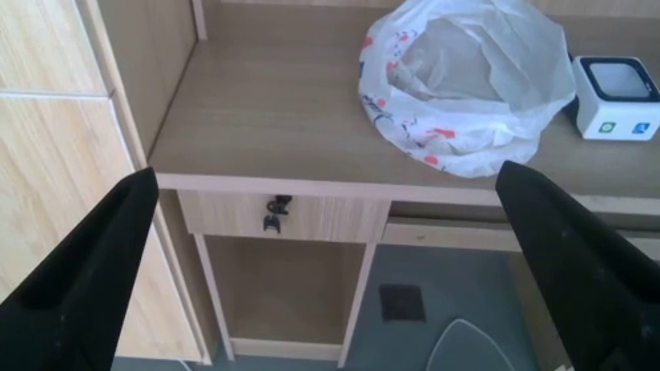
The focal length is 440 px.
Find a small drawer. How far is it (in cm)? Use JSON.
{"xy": [325, 218], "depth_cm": 61.5}
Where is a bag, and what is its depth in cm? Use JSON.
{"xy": [466, 79], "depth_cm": 67.1}
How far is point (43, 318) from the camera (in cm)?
7.8
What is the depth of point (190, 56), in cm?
71.2
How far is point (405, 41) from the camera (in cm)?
62.7
